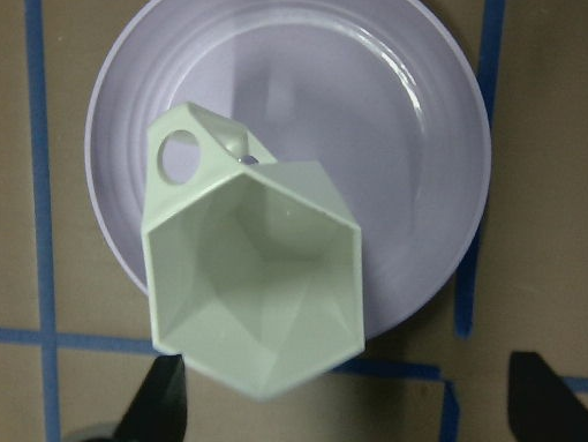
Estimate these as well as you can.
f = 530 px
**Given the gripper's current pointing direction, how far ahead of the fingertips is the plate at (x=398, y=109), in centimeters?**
11.9 cm

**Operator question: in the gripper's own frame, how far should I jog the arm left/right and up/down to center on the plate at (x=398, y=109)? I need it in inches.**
Right 1.3 in, up 3.0 in

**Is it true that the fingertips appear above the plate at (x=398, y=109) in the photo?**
No

